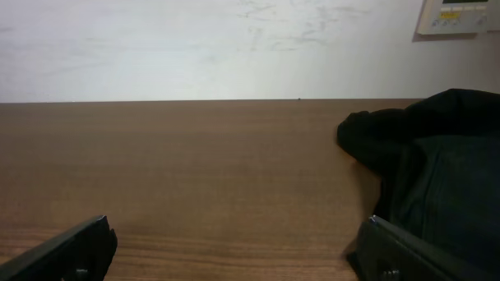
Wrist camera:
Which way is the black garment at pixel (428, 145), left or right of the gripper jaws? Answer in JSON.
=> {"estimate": "right"}
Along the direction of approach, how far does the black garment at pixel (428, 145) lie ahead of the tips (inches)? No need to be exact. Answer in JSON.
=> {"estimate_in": 7}
